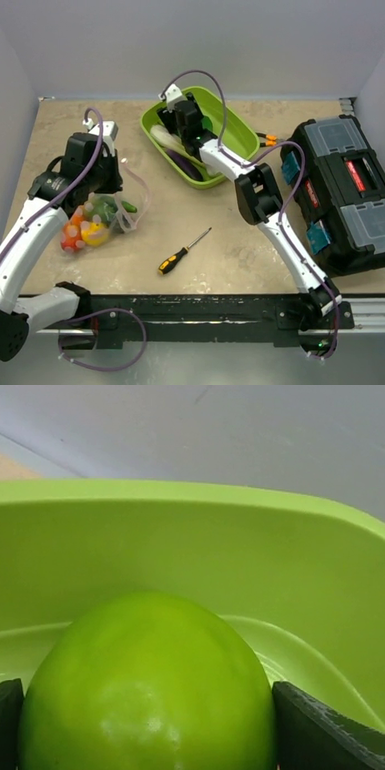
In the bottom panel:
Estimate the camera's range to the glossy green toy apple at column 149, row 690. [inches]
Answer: 4 in
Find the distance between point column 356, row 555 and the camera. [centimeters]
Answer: 19 cm
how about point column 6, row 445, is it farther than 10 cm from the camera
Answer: yes
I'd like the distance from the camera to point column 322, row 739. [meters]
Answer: 0.10 m
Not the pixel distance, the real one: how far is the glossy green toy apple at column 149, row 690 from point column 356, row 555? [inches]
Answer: 4 in
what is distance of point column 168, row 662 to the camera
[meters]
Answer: 0.11 m
